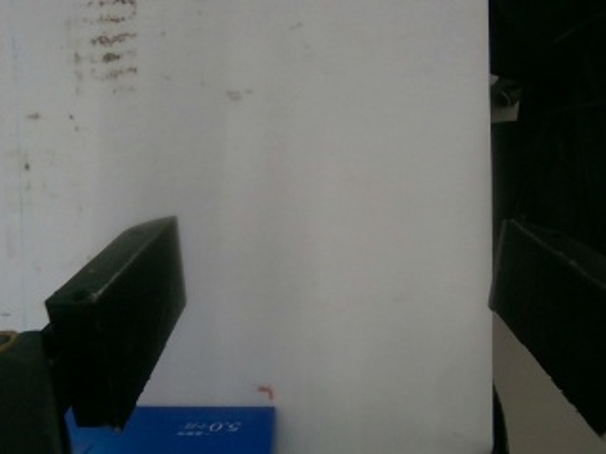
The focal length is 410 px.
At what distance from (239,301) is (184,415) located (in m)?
0.074

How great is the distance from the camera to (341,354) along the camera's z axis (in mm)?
257

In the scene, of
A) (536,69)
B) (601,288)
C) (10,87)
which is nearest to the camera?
(601,288)

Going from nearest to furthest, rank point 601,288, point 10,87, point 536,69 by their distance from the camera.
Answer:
point 601,288 < point 10,87 < point 536,69

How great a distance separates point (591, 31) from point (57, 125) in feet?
1.466

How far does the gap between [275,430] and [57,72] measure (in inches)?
10.31

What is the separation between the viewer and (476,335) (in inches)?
10.22

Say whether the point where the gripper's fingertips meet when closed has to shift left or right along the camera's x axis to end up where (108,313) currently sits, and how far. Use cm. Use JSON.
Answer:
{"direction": "left", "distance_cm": 4.2}

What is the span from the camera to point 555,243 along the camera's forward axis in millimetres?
84

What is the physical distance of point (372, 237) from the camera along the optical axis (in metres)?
0.257

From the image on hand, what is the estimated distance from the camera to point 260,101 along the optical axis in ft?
0.836

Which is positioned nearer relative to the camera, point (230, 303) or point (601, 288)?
point (601, 288)

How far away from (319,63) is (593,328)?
0.732 ft

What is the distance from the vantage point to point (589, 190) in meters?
0.354

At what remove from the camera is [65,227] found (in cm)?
25.1

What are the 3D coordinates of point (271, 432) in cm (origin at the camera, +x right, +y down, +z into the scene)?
(-1.8, 11.6, 22.9)

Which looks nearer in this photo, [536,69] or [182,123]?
[182,123]

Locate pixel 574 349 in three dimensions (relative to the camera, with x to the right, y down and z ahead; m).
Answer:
(0.050, 0.023, 0.076)

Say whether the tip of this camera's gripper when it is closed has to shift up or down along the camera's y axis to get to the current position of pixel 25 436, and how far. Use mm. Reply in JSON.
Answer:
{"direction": "down", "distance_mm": 18}

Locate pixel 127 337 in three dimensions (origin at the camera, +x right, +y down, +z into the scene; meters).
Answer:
(-0.033, 0.021, 0.075)

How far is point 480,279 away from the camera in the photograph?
0.851ft

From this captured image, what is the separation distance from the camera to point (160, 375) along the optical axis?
0.253m

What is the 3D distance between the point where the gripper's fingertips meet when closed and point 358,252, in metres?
0.147

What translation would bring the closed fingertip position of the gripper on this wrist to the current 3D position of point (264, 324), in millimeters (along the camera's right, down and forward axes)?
(-33, 54, 143)

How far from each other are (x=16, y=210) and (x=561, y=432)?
1159mm

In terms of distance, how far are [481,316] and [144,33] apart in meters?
0.277
